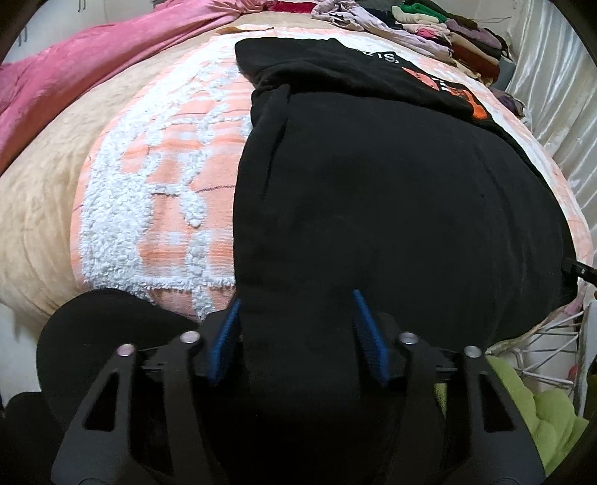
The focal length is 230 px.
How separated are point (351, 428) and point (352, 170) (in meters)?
0.139

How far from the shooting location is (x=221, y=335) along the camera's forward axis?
0.078m

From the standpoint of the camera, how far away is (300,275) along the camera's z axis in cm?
10.7

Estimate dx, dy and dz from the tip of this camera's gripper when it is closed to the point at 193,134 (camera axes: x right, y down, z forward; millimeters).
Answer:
(-75, -110, 11)

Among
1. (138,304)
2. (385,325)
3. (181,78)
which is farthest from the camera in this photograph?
(181,78)

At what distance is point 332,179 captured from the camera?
124 millimetres

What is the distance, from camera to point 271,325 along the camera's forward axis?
9.7 cm

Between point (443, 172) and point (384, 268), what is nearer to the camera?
point (384, 268)

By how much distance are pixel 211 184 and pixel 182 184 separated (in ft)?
0.065

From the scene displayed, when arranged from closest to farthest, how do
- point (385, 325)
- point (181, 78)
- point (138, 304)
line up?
1. point (385, 325)
2. point (138, 304)
3. point (181, 78)

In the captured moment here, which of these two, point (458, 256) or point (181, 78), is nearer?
point (458, 256)

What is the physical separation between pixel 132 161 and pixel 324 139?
13.7 centimetres

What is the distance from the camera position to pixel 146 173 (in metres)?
0.126

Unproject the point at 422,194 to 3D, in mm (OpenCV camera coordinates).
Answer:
(80, -28, 131)

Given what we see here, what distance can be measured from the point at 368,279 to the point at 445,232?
6.3 centimetres

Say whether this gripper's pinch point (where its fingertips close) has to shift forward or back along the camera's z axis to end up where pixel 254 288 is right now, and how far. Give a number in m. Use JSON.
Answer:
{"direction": "back", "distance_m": 0.028}

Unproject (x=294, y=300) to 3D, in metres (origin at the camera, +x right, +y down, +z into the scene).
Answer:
(-0.002, 0.029, 0.103)

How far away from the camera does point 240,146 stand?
5.56 inches

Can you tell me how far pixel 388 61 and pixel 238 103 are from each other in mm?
287

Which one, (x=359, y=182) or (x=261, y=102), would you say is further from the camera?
(x=261, y=102)

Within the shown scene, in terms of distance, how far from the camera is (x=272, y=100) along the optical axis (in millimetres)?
142

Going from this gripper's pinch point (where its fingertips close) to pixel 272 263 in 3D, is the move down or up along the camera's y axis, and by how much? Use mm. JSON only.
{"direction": "up", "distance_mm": 23}

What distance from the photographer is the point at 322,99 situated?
161mm

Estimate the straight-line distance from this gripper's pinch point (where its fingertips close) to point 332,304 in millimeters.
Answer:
32

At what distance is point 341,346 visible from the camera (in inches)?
3.76

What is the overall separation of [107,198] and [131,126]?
7.5 centimetres

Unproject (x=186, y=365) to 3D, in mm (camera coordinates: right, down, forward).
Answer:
(-35, 40, 58)
